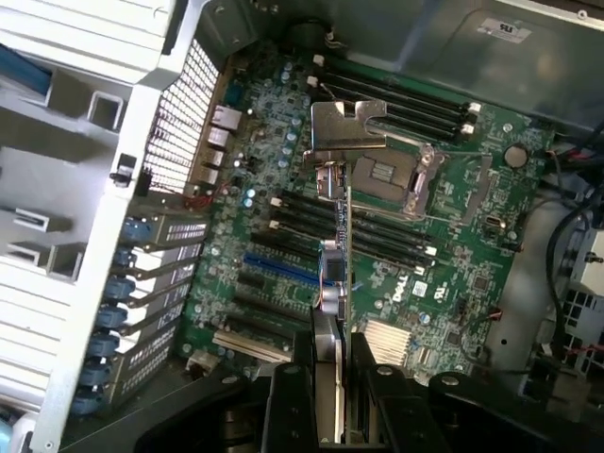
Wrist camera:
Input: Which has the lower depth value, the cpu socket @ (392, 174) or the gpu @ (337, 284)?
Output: gpu
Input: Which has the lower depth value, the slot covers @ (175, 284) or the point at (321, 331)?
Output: point at (321, 331)
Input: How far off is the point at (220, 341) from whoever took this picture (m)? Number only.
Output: 0.353
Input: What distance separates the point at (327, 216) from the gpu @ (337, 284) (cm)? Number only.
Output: 20.5
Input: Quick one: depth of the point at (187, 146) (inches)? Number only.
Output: 11.9
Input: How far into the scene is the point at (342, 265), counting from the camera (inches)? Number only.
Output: 5.7
